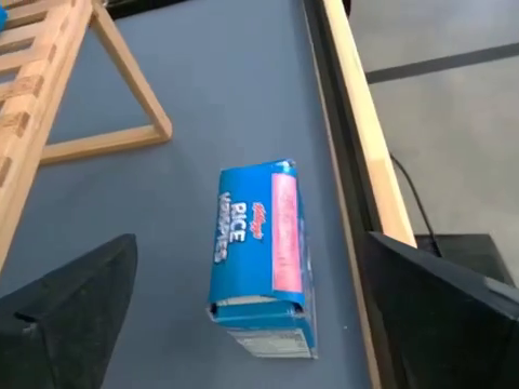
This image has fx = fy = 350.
> depth from camera for the blue cereal box near (262, 282)
Give it in metres. Return JSON.
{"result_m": 0.137}
> Please give the horizontal and the vertical move that line up the jaws with the blue cereal box near (262, 282). Give it in metres. Return JSON. Positive means right and down.
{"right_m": 0.004, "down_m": 0.025}
